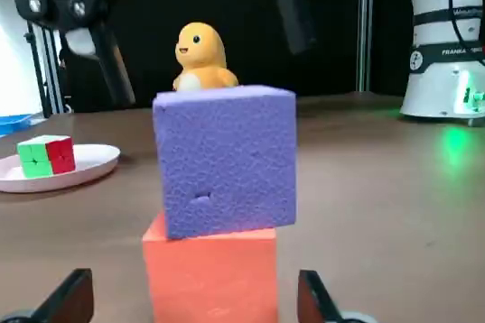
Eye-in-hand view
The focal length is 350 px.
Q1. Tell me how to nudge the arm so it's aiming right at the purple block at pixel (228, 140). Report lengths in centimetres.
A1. Adjust 1.3 cm right and 6.0 cm up.

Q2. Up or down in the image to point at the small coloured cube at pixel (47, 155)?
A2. I'd say up.

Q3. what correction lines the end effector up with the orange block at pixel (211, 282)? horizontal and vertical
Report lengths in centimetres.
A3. Approximately 0.6 cm right and 0.7 cm down.

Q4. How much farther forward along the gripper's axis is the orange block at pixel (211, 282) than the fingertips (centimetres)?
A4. 0.7 cm in the pointing direction.

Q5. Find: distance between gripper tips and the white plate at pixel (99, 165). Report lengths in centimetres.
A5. Something like 34.1 cm.

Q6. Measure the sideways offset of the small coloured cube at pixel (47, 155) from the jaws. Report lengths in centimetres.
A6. Approximately 21.6 cm left.

